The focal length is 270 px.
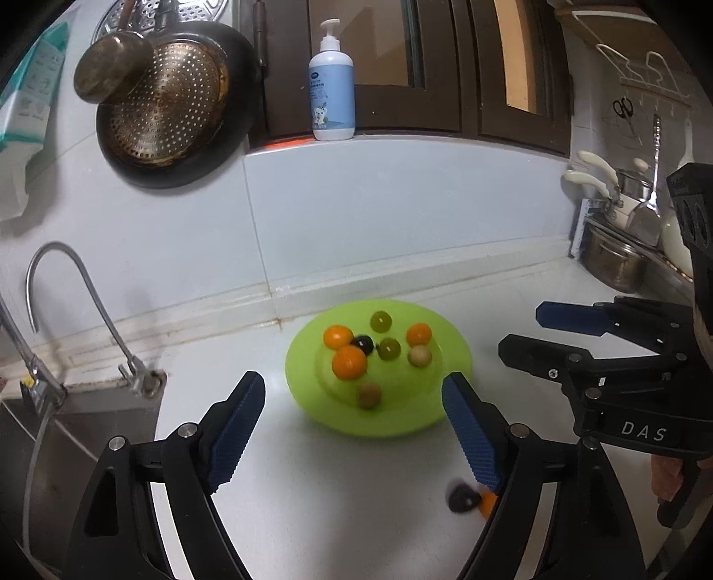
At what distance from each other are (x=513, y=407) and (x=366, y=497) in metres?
0.183

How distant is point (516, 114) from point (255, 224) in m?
0.550

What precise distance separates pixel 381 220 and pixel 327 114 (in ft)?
0.561

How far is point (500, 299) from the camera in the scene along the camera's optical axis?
0.419m

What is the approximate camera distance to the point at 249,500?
0.618 ft

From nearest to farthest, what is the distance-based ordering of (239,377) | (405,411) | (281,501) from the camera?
(281,501)
(405,411)
(239,377)

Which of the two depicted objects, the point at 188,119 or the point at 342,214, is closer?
the point at 188,119

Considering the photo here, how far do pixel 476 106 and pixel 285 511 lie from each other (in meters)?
0.641

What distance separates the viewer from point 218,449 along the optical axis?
0.066 metres

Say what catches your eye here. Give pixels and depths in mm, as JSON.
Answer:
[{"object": "white bench", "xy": [312, 491], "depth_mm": 200}]

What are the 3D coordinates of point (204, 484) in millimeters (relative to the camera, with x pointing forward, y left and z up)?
(55, 41, -50)

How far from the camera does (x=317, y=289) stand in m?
0.401

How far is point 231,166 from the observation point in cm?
28.3

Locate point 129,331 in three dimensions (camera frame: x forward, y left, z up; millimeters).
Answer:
(338, 367, -47)

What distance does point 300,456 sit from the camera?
0.757 ft

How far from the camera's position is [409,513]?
0.177m

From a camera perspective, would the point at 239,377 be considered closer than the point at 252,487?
No

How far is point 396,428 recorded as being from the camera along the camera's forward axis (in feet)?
0.771
